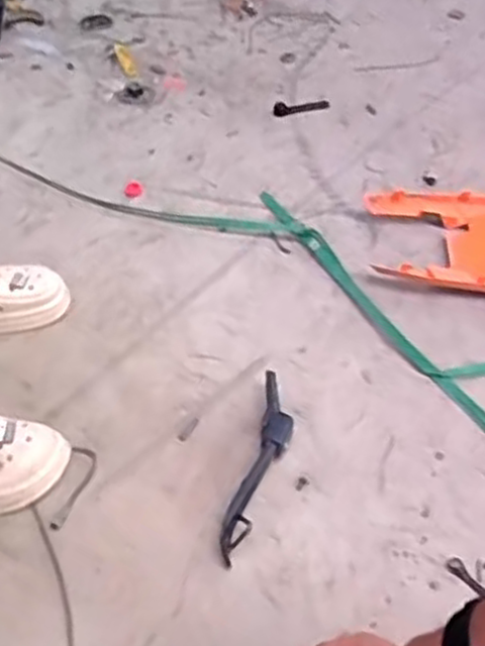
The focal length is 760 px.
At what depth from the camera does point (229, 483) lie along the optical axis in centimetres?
92.0

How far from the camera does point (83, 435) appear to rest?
978mm

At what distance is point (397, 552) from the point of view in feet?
2.800

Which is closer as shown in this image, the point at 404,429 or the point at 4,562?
the point at 4,562

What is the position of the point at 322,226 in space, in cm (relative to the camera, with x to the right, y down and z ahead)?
(13.5, -16.1, 126.7)

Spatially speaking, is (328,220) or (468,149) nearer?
(328,220)

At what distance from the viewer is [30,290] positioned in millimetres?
1111

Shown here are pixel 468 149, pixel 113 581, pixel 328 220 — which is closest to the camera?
pixel 113 581

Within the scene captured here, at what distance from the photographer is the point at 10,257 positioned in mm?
1238

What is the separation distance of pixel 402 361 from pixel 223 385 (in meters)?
0.253

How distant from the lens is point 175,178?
4.621ft

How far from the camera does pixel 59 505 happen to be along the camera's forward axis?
90.6 centimetres

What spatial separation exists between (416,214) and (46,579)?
0.820 m

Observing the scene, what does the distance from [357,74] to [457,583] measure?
1202mm

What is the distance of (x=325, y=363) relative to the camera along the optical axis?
1062 millimetres

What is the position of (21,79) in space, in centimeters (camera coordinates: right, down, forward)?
(-48.8, -54.1, 169.9)

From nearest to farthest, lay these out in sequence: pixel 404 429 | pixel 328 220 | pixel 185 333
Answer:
pixel 404 429, pixel 185 333, pixel 328 220

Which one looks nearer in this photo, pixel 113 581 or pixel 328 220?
pixel 113 581

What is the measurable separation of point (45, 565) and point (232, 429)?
10.89 inches

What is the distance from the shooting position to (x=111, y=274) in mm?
1197

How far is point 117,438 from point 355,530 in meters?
0.323

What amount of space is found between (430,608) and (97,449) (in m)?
0.442

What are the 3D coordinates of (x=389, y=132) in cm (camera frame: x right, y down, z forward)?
(29.4, -38.0, 150.8)
